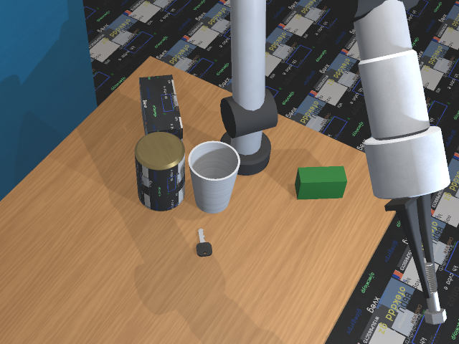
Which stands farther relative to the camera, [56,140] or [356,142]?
[356,142]

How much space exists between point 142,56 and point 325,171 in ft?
4.085

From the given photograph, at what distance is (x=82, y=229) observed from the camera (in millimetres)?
1048

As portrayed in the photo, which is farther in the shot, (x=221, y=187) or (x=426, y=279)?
(x=221, y=187)

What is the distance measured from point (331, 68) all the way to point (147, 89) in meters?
1.183

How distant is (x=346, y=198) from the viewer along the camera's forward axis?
1.112 m

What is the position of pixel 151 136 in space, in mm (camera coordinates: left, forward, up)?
(115, 1028, 53)

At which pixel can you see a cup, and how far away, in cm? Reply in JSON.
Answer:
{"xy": [213, 167], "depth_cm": 107.9}

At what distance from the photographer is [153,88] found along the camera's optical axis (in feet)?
3.750

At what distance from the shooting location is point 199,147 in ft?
3.411

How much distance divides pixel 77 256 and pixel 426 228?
533mm

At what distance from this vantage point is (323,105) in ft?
6.899

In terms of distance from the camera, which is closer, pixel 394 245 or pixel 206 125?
pixel 206 125

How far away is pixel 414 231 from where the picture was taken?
662 millimetres

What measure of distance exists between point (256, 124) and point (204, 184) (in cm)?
12.5

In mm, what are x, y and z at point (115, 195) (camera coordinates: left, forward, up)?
(179, 1093, -37)

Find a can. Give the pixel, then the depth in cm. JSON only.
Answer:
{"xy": [160, 170], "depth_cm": 99.5}

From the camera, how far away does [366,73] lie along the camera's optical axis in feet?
2.155

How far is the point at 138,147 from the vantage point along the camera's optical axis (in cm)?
101.2
